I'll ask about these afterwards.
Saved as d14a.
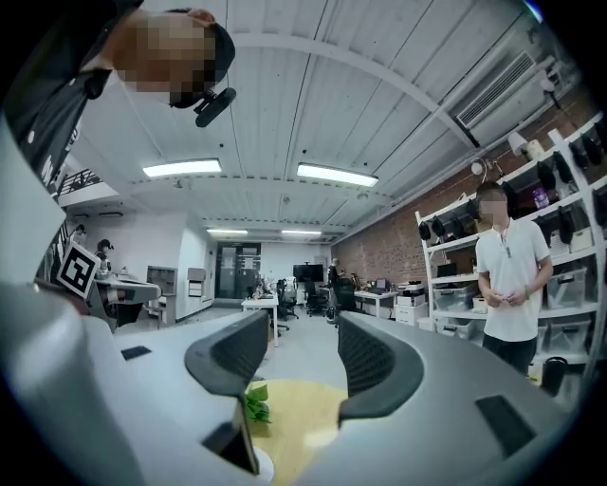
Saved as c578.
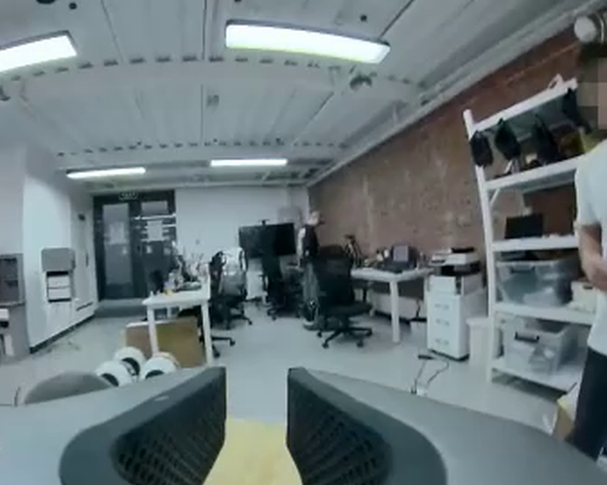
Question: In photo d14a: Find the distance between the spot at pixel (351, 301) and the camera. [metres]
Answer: around 3.0m

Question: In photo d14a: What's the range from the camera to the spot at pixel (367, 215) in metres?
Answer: around 3.8m

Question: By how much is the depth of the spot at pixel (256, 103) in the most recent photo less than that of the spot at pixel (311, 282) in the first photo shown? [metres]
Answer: 1.5m

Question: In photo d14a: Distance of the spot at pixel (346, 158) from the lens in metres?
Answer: around 1.9m

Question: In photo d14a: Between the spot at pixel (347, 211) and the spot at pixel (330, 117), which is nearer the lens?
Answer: the spot at pixel (330, 117)

